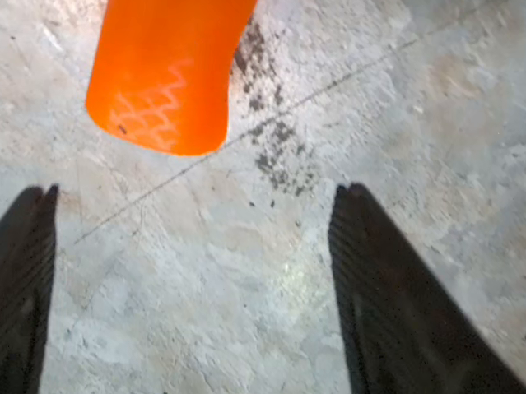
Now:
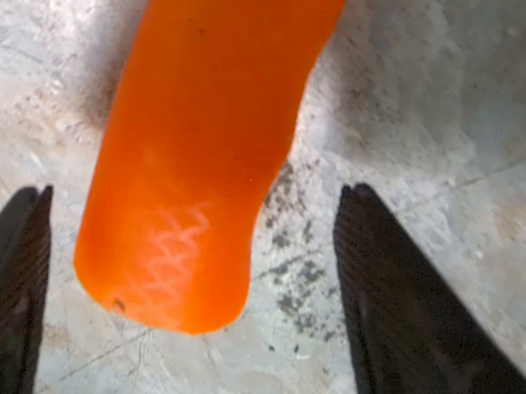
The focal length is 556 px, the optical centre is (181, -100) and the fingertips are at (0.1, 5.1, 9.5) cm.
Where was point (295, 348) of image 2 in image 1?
[271, 203]
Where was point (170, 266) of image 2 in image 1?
[162, 95]
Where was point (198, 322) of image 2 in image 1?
[186, 147]
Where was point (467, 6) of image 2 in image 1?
out of view
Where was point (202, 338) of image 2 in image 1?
[193, 192]
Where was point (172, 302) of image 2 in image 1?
[164, 126]
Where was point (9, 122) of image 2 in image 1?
[31, 6]
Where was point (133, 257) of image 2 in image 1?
[132, 90]
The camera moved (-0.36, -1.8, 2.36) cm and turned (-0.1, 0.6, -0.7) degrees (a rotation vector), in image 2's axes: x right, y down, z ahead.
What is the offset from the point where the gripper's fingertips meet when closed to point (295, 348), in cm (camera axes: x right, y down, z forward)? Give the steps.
In image 1: (271, 203)
Lens distortion: small
Corrected for the turn = (271, 203) rotated by (0.1, -0.6, 0.7) degrees = (261, 202)
Disparity in y = 202 - 348 = -146 px
Pixels from centre = 202 - (-100) = 302 px
Depth = (focal length * move down - pixels from centre * move ahead) / disparity = (556 * (-1.8) - 302 * 2.36) / (-146) = (-1000.8 - 712.72) / (-146) = -1713.52 / (-146) = 11.7 cm
Right of the camera: about 2.4 cm
Down from the camera: about 8.8 cm
From the fingertips = (right, down, depth) - fingertips = (2.4, 8.8, 11.7) - (0.1, 5.1, 9.5) = (2.3, 3.7, 2.2) cm
Between the fingers? no
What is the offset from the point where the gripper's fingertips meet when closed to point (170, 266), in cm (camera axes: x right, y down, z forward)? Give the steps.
In image 1: (162, 95)
Lens distortion: small
Corrected for the turn = (162, 95) rotated by (0.1, -0.6, 0.7) degrees = (154, 94)
Disparity in y = 94 - 266 = -172 px
Pixels from centre = 94 - (-100) = 194 px
Depth = (focal length * move down - pixels from centre * move ahead) / disparity = (556 * (-1.8) - 194 * 2.36) / (-172) = (-1000.8 - 457.84) / (-172) = -1458.64 / (-172) = 8.5 cm
Right of the camera: about -0.2 cm
Down from the camera: about 5.2 cm
From the fingertips = (right, down, depth) - fingertips = (-0.2, 5.2, 8.5) - (0.1, 5.1, 9.5) = (-0.3, 0.1, -1.0) cm
Between the fingers? yes
